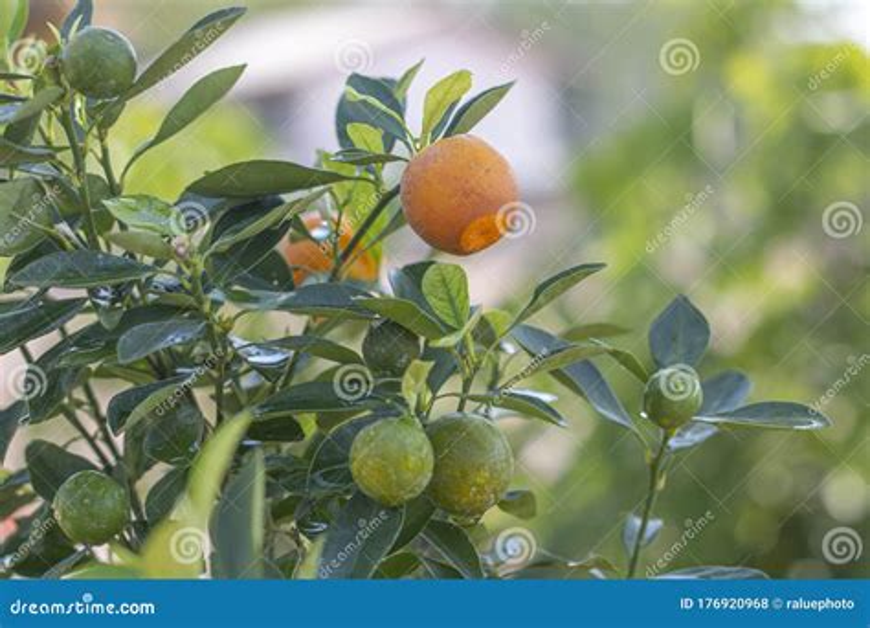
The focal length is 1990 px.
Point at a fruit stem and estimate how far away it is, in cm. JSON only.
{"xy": [648, 500], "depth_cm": 73.9}
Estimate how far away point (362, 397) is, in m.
0.66
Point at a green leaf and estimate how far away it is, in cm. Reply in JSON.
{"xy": [263, 179], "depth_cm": 67.0}
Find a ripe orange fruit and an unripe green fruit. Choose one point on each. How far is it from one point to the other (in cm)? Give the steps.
Ripe orange fruit: at (457, 193), depth: about 66.7 cm
Unripe green fruit: at (468, 463), depth: about 62.9 cm
Gap in the image plane: about 8.8 cm
Depth gap = 66.7 - 62.9 = 3.8 cm
Distance = sqrt(gap in the image plane^2 + depth gap^2) = sqrt(8.8^2 + 3.8^2) = 9.6 cm
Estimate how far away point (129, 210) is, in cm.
64.2
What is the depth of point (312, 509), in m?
0.67
